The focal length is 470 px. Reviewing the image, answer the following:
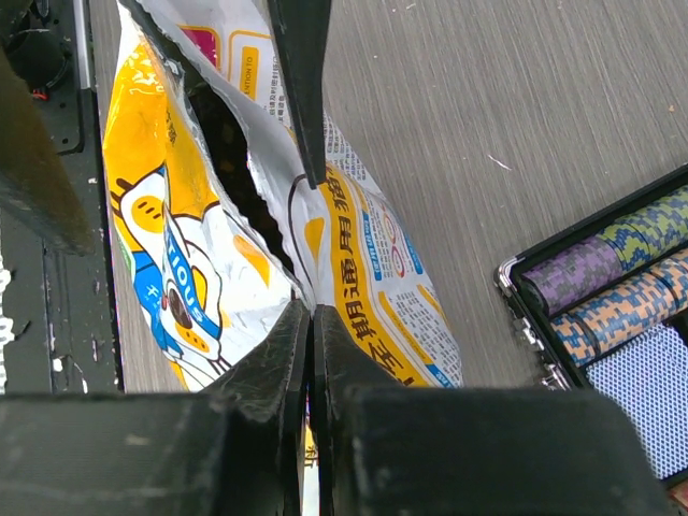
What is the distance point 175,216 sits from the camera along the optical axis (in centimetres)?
18.3

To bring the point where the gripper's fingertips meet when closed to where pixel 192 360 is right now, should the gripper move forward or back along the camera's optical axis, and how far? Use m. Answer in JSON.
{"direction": "forward", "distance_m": 0.072}

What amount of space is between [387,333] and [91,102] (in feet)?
1.42

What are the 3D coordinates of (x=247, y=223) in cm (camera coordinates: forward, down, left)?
(15.2, -1.2, 3.2)

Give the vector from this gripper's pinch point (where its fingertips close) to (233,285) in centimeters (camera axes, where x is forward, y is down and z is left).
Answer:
(1.9, -0.7, 2.9)

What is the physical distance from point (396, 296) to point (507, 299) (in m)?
0.21

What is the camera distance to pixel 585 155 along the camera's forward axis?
43.5cm

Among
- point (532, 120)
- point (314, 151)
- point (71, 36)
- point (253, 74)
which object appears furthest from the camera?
point (71, 36)

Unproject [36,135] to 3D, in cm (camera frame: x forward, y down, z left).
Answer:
(13.8, -3.8, 9.6)

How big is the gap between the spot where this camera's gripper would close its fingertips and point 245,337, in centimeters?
4.2

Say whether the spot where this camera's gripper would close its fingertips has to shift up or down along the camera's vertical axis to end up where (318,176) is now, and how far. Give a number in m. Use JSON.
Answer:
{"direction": "up", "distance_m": 0.043}

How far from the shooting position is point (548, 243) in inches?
15.21

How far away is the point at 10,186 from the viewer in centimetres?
12.0

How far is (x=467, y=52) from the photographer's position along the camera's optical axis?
461mm

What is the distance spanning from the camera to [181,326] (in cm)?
21.3

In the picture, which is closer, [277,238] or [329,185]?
[277,238]

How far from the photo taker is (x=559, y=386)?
363mm

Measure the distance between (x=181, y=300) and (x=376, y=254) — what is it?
0.09 metres

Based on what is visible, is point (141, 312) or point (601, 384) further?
point (141, 312)

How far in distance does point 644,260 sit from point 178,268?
355 millimetres

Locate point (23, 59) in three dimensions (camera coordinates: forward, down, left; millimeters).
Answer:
(418, -187, 302)

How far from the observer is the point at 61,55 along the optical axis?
0.46m

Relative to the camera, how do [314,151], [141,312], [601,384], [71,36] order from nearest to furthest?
[314,151]
[601,384]
[141,312]
[71,36]

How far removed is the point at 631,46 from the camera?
17.95 inches

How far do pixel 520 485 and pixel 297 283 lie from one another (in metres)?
0.12

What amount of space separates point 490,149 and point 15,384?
0.49m

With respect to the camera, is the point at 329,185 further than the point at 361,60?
No
